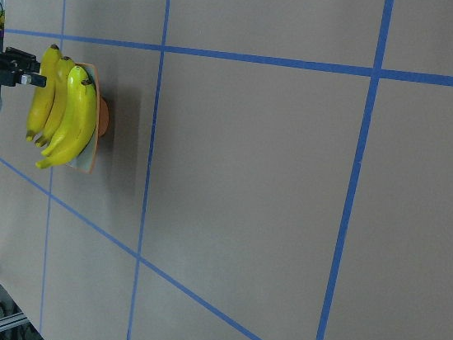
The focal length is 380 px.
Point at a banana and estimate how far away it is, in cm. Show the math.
Location: (44, 94)
Edge pixels: (32, 139), (56, 45)
Size in the image = sqrt((56 - 32)**2 + (139 - 45)**2) = 97 px
Real size ~ 20.0 cm
Distance = focal length * real size / size in the image = 380 * 20.0 / 97 = 78.4 cm
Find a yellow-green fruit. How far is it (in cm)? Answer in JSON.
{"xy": [81, 106], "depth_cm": 72.8}
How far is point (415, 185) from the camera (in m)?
0.411
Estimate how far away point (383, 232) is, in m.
0.434
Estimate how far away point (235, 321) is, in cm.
58.3
